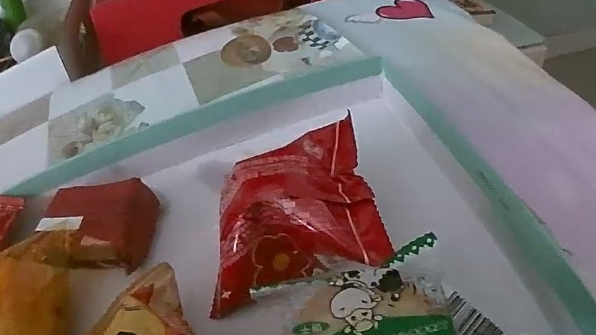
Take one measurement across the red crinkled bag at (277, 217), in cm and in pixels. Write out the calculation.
Physical size ≈ 6.2 cm
Opposite edges: (219, 237), (369, 187)
Size in the image = √((369 - 219)² + (237 - 187)²) = 158 px
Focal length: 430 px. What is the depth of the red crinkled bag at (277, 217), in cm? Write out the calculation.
Distance from the camera = focal length × physical size / size in the image = 430 × 6.2 / 158 = 16.9 cm
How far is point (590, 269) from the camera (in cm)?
17.5
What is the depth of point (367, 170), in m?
0.223
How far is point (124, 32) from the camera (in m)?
0.382
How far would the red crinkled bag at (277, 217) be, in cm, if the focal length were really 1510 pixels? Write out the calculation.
Distance from the camera = focal length × physical size / size in the image = 1510 × 6.2 / 158 = 59.3 cm
